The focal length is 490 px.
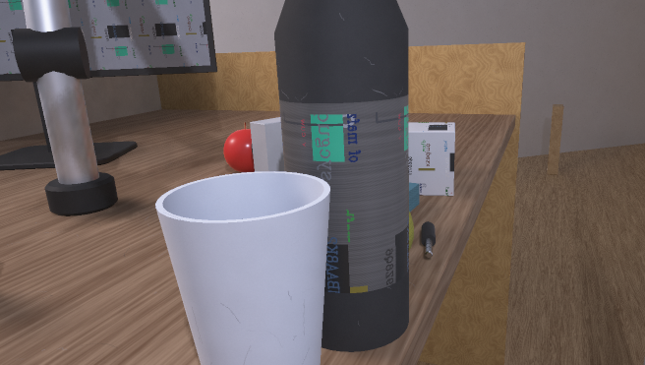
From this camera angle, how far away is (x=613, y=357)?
1.393 meters

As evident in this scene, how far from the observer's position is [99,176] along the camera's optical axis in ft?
2.026

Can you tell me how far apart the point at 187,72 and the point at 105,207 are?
1.155 ft

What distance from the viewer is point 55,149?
0.580 metres

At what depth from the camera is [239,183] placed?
0.270 m

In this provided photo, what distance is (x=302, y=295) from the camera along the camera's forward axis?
221 millimetres

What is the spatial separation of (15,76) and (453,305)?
1133 mm

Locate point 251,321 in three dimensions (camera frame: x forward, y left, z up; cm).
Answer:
(21.4, 3.1, -6.0)

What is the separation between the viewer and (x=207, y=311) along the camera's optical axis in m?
0.216

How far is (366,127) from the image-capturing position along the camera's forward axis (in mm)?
261

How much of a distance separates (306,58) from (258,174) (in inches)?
2.62

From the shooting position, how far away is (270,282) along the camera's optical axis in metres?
0.209

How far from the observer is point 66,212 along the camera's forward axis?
58.1 cm

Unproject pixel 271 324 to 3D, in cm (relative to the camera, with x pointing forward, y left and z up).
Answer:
(21.7, 2.2, -6.2)

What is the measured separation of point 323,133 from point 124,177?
57.2 cm

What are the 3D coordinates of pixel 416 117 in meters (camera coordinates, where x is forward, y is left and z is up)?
(1.178, -0.226, 0.155)

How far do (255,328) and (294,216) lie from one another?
0.175ft
